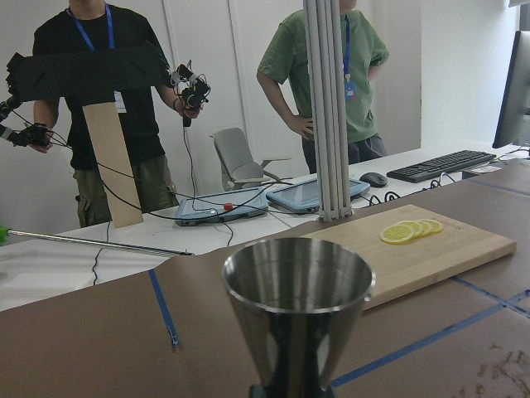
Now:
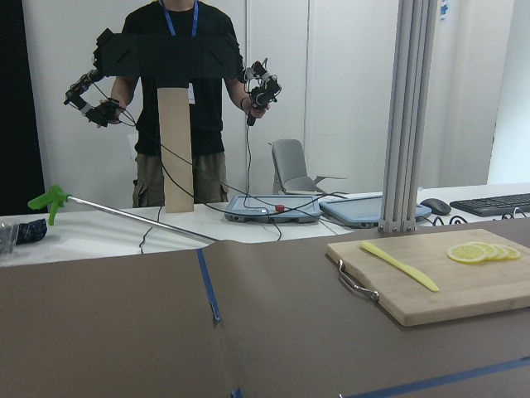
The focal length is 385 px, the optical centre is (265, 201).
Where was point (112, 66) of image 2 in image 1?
[29, 91]
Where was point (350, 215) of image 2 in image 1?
[297, 202]
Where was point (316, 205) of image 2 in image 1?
[263, 196]
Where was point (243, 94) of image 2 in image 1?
[174, 96]
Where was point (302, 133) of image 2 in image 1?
[242, 119]
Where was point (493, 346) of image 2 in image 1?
[422, 321]
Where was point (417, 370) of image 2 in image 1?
[358, 357]
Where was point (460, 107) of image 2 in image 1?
[387, 75]
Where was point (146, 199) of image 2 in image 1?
[92, 214]
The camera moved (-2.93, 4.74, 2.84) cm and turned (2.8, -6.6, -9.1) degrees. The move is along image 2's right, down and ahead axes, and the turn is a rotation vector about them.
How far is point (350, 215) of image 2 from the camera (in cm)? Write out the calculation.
In image 1: (297, 202)
Lens distortion: small
Without the rotation = (297, 202) rotated by (-2.8, 6.6, 9.1) degrees = (340, 230)
Shift in y = 230 - 215 = 15 px
Pixels from centre = 230 - 201 = 29 px
Depth = (focal length * move down - pixels from centre * move ahead) / shift = (385 * 4.74 - 29 * 2.84) / 15 = (1824.9 - 82.36) / 15 = 1742.54 / 15 = 116.2 cm
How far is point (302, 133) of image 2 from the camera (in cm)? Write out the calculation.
In image 1: (242, 119)
Lens distortion: small
Without the rotation = (242, 119) rotated by (-2.8, 6.6, 9.1) degrees = (298, 139)
Shift in y = 139 - 133 = 6 px, too small to triangulate
Depth by eye ≈ 268.0 cm
